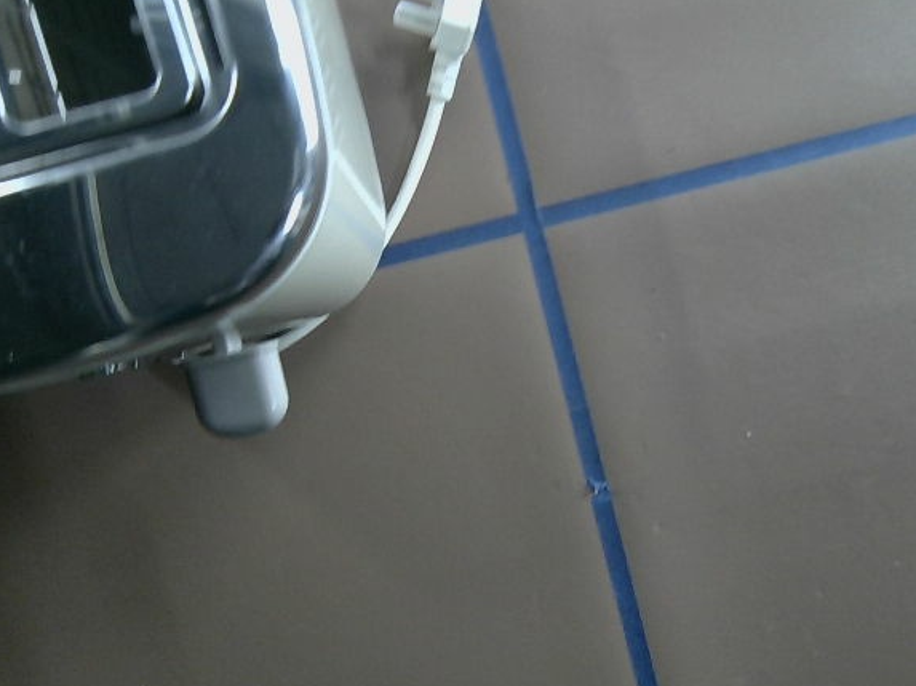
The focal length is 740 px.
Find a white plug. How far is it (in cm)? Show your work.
Pixel: (446, 15)
Edges: (395, 24), (472, 37)
Size in the image = √((472 − 395)² + (37 − 24)²) = 78 px
Real size ≈ 3.5 cm
Depth = focal length × real size / size in the image = 740 × 3.5 / 78 = 33.2 cm
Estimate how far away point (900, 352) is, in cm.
35.6
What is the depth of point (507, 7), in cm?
34.6
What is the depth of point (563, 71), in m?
0.347
